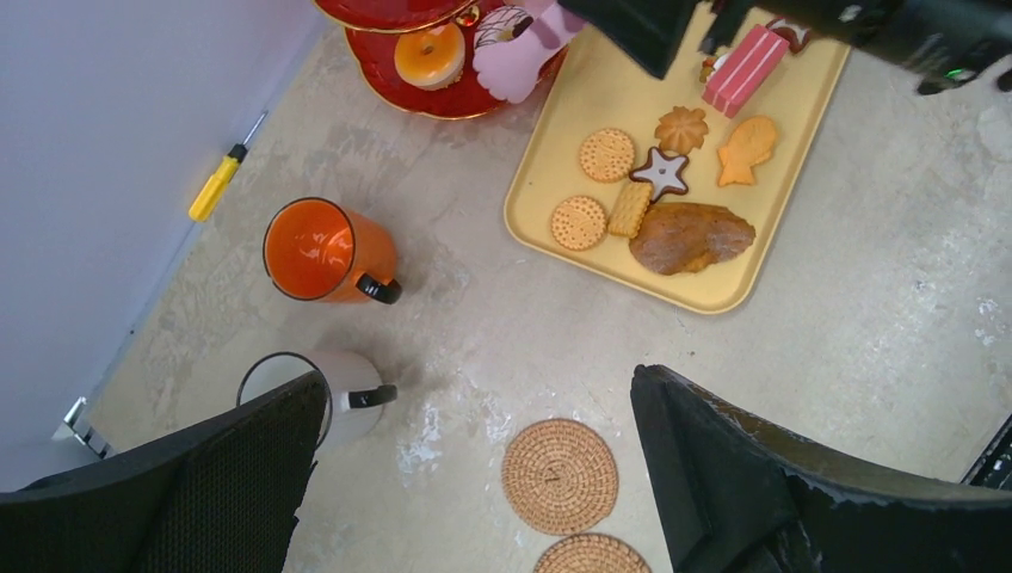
Going from the orange mug at (x=328, y=250) to the yellow screwdriver at (x=202, y=208) in camera left/right, up/down and forward/back terms: 168 mm left, 52 mm up and 78 mm forward.
The star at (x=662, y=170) is the target; the vertical direction the white mug at (x=359, y=393) needs to travel in the image is up.
The horizontal direction the star must move in the image to reach the orange mug at (x=328, y=250) is left.
The horizontal direction the white mug at (x=359, y=393) must move in the image to reach the star is right.
